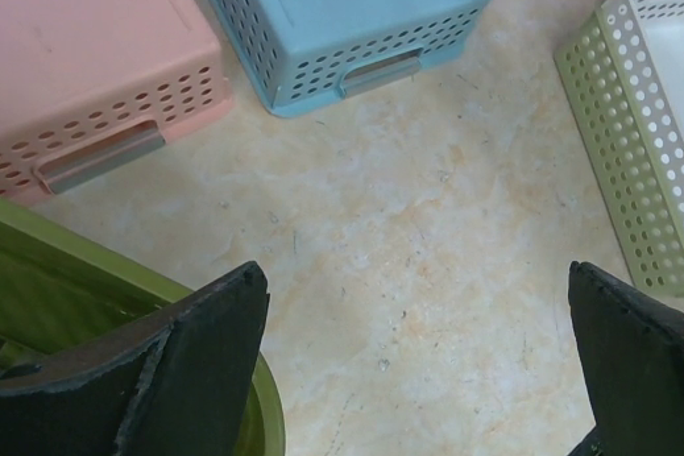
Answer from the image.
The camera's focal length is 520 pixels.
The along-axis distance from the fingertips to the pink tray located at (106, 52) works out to 18.9 cm.
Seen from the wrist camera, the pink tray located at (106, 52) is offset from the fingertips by 19.1 cm to the left.
